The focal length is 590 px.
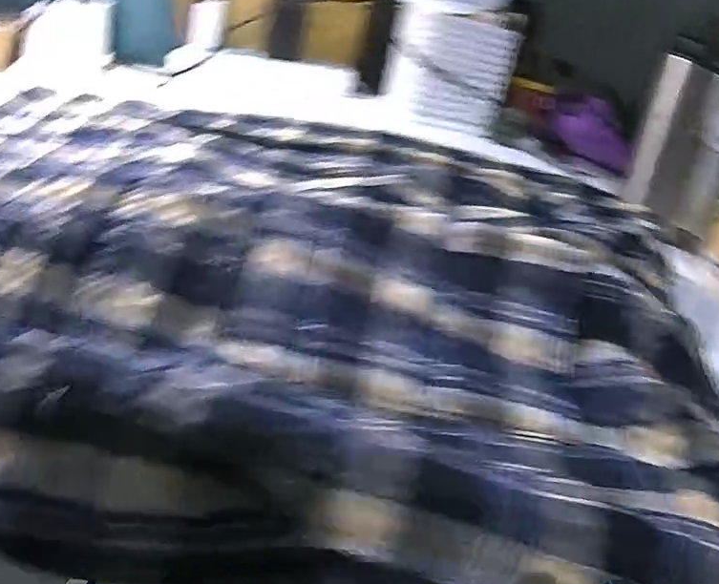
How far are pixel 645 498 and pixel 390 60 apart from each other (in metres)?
0.55

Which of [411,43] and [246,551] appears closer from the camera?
[246,551]

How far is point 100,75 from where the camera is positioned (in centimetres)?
52.9

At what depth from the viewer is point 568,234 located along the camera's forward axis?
28.7cm

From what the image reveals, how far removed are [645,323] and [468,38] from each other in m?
0.39

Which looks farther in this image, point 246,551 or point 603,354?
point 603,354

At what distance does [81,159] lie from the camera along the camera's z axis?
1.006 feet

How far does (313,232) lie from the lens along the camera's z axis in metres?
0.22

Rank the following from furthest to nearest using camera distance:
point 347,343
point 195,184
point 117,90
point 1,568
point 117,90 → point 195,184 → point 347,343 → point 1,568

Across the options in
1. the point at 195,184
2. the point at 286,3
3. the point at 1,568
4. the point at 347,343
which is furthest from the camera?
the point at 286,3

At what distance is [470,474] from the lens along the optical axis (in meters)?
0.13

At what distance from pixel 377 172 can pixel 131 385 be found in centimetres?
22.8

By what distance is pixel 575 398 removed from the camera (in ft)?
0.65

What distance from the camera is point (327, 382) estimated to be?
179mm

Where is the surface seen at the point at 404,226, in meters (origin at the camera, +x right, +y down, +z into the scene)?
(0.018, -0.026, 0.235)

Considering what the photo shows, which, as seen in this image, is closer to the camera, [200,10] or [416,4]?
[416,4]

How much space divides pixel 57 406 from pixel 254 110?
39.4 cm

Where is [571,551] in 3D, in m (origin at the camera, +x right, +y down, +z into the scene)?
(0.051, 0.060, 0.124)

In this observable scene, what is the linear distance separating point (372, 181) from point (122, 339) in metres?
0.18

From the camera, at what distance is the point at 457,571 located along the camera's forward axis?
0.12 meters

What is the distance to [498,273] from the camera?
0.23 metres

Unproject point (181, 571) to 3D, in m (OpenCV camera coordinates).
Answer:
(-0.042, 0.064, 0.123)

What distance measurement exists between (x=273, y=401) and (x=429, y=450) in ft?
0.13
